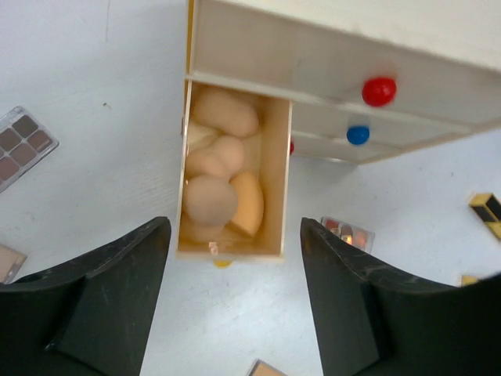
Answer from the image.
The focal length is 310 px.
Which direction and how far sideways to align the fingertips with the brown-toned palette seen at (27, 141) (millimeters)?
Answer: 221 millimeters to the left
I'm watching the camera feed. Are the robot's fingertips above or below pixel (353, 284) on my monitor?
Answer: Above
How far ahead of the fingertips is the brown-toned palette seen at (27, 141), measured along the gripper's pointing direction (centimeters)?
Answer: 15.5 centimeters
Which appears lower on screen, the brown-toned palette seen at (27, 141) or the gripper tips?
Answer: The gripper tips
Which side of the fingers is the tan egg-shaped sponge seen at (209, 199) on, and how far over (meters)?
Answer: 0.019 meters to the left
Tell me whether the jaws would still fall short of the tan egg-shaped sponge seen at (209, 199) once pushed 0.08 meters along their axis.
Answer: No
